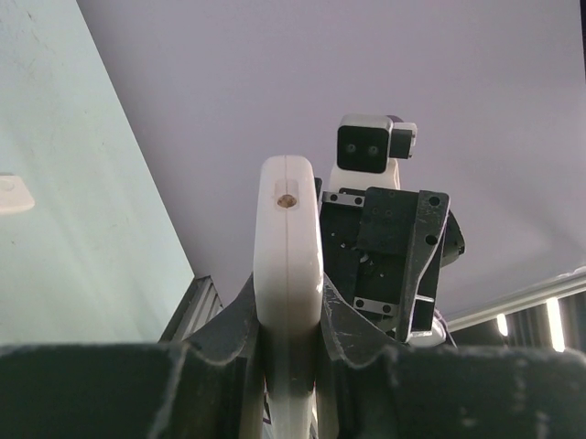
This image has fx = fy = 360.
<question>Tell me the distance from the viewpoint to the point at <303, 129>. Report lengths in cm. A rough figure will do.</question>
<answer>74 centimeters.</answer>
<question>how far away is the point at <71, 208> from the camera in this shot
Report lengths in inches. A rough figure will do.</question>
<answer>16 inches.</answer>
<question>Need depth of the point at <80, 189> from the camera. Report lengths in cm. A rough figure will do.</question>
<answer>45 centimeters.</answer>
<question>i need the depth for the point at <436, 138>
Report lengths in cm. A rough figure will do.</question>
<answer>74 centimeters.</answer>
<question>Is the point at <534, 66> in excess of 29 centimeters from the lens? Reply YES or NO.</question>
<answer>YES.</answer>
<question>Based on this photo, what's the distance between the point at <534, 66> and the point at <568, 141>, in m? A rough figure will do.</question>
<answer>0.18 meters.</answer>
